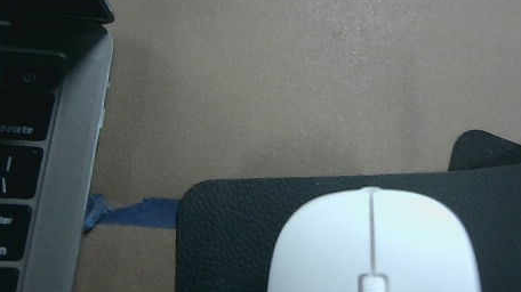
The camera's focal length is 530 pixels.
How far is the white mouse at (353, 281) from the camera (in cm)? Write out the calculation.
True span ≈ 5.1 cm
Edge pixels: (269, 281), (479, 281)
Span in pixels = 479 - 269 = 210 px
Depth = focal length × true span / span in pixels = 530 × 5.1 / 210 = 12.9 cm
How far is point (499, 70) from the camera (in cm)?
22.8
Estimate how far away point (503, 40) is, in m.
0.233
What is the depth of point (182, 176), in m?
0.187
